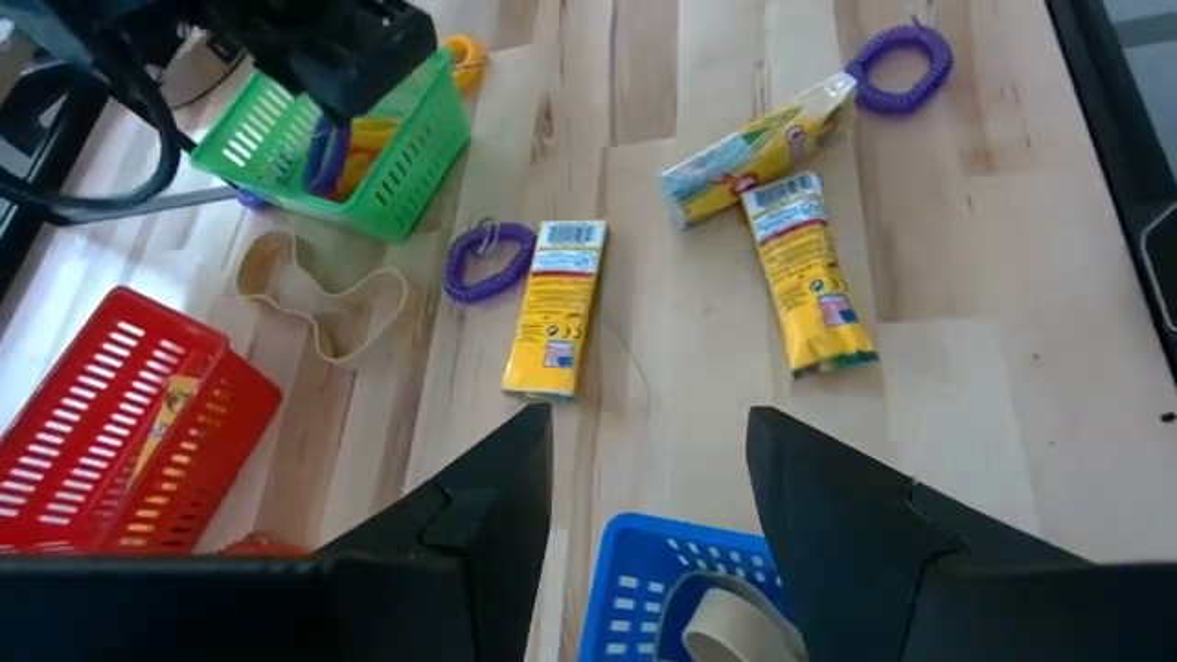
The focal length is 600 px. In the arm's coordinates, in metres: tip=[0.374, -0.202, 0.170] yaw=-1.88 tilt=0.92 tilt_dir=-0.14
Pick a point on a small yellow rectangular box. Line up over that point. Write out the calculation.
Small yellow rectangular box: pixel (541, 376)
Where the gripper would land: (691, 552)
Offset right in the picture ≈ -0.064 m
Offset up in the picture ≈ 0.087 m
Picture right, in the arm's axes = (cos(yaw), sin(yaw)) = (cos(-1.88), sin(-1.88)) = (-0.304, -0.953)
Picture up, in the arm's axes = (-sin(yaw), cos(yaw)) = (0.953, -0.304)
Move = offset right * picture right + offset up * picture up = -0.064 * (-0.304, -0.953) + 0.087 * (0.953, -0.304) = (0.102, 0.035) m
Target = tip + move = (0.374, -0.202) + (0.102, 0.035) = (0.476, -0.167) m
Length of the move = sqrt(0.102^2 + 0.035^2) = 0.108 m
Lined up before moving (within 0.02 m)? 0.108 >= 0.02, so no
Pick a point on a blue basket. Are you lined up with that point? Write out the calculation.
Blue basket: pixel (655, 548)
Where the gripper would land: (691, 552)
Offset right in the picture ≈ -0.013 m
Offset up in the picture ≈ 0.003 m
Picture right, in the arm's axes = (cos(yaw), sin(yaw)) = (cos(-1.88), sin(-1.88)) = (-0.304, -0.953)
Picture up, in the arm's axes = (-sin(yaw), cos(yaw)) = (0.953, -0.304)
Move = offset right * picture right + offset up * picture up = -0.013 * (-0.304, -0.953) + 0.003 * (0.953, -0.304) = (0.007, 0.011) m
Target = tip + move = (0.374, -0.202) + (0.007, 0.011) = (0.381, -0.191) m
Length of the move = sqrt(0.007^2 + 0.011^2) = 0.013 m
Lined up (within 0.02 m)? 0.013 < 0.02, so yes
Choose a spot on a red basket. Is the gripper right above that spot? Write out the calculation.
Red basket: pixel (83, 506)
Where the gripper would land: (691, 552)
Offset right in the picture ≈ -0.353 m
Offset up in the picture ≈ 0.052 m
Picture right, in the arm's axes = (cos(yaw), sin(yaw)) = (cos(-1.88), sin(-1.88)) = (-0.304, -0.953)
Picture up, in the arm's axes = (-sin(yaw), cos(yaw)) = (0.953, -0.304)
Move = offset right * picture right + offset up * picture up = -0.353 * (-0.304, -0.953) + 0.052 * (0.953, -0.304) = (0.157, 0.321) m
Target = tip + move = (0.374, -0.202) + (0.157, 0.321) = (0.531, 0.119) m
Length of the move = sqrt(0.157^2 + 0.321^2) = 0.357 m
Lined up (within 0.02 m)? 0.357 >= 0.02, so no
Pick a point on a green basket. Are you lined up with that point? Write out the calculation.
Green basket: pixel (251, 149)
Where the gripper would land: (691, 552)
Offset right in the picture ≈ -0.268 m
Offset up in the picture ≈ 0.268 m
Picture right, in the arm's axes = (cos(yaw), sin(yaw)) = (cos(-1.88), sin(-1.88)) = (-0.304, -0.953)
Picture up, in the arm's axes = (-sin(yaw), cos(yaw)) = (0.953, -0.304)
Move = offset right * picture right + offset up * picture up = -0.268 * (-0.304, -0.953) + 0.268 * (0.953, -0.304) = (0.337, 0.174) m
Target = tip + move = (0.374, -0.202) + (0.337, 0.174) = (0.711, -0.028) m
Length of the move = sqrt(0.337^2 + 0.174^2) = 0.379 m
Lined up (within 0.02 m)? 0.379 >= 0.02, so no
